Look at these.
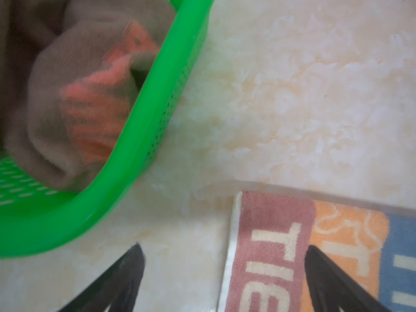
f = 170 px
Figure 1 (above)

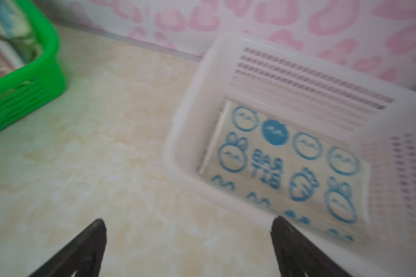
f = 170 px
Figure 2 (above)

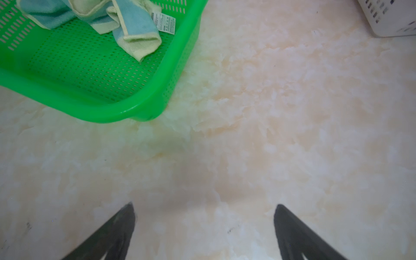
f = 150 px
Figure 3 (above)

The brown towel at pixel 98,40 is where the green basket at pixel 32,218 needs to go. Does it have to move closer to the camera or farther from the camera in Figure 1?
Farther

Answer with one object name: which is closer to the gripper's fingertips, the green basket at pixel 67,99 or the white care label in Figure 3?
The green basket

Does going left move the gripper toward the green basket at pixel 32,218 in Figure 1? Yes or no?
Yes

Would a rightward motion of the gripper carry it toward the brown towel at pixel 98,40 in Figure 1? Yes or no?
No

